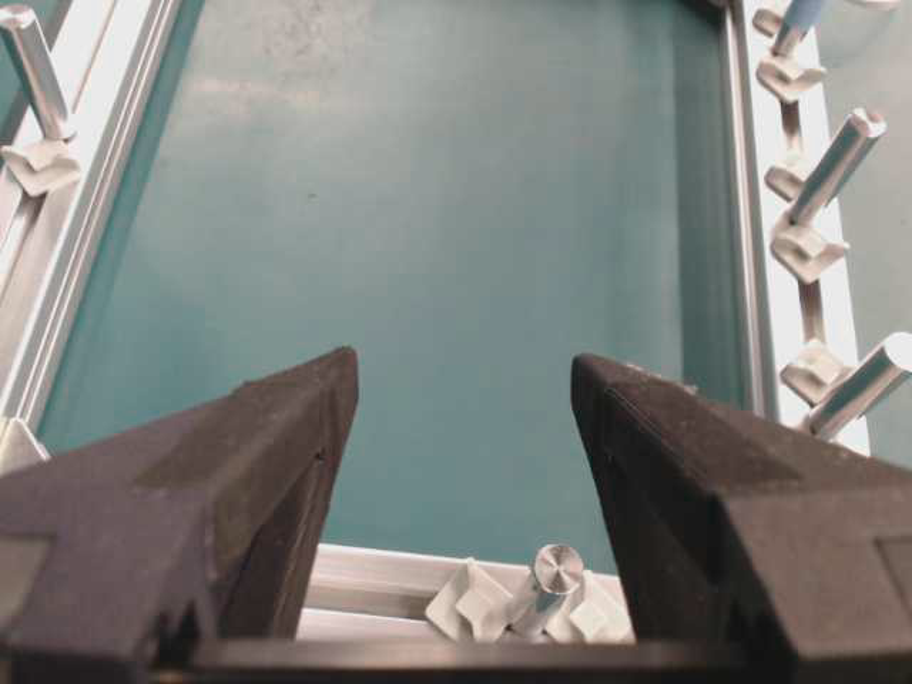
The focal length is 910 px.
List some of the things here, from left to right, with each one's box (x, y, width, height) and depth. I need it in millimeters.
1. silver metal peg: [0, 4, 76, 136]; 283 mm
2. aluminum profile rail: [0, 0, 180, 429]; 350 mm
3. white plastic bracket: [0, 140, 81, 57]; 313 mm
4. aluminum profile rail: [298, 543, 330, 98]; 259 mm
5. white plastic bracket: [425, 559, 87, 84]; 252 mm
6. silver metal peg: [509, 544, 75, 94]; 213 mm
7. white plastic bracket: [546, 570, 88, 74]; 254 mm
8. aluminum profile rail: [722, 0, 147, 453]; 317 mm
9. white plastic bracket: [757, 54, 69, 50]; 360 mm
10. white plastic bracket: [765, 151, 47, 51]; 335 mm
11. white plastic bracket: [771, 215, 78, 70]; 321 mm
12. white plastic bracket: [781, 339, 71, 67]; 297 mm
13. silver metal peg: [788, 108, 100, 117]; 287 mm
14. silver metal peg: [807, 332, 105, 107]; 250 mm

